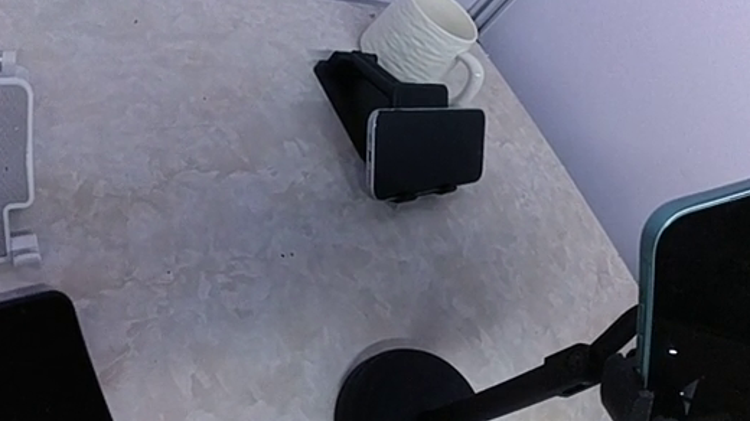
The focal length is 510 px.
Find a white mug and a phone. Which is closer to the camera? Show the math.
White mug: at (421, 33), depth ≈ 46.8 cm
Phone: at (723, 250), depth ≈ 13.6 cm
Comparison: 13.6 < 46.8
Answer: phone
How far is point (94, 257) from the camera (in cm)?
24.6
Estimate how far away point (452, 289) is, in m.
0.410
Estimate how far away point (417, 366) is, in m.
0.330
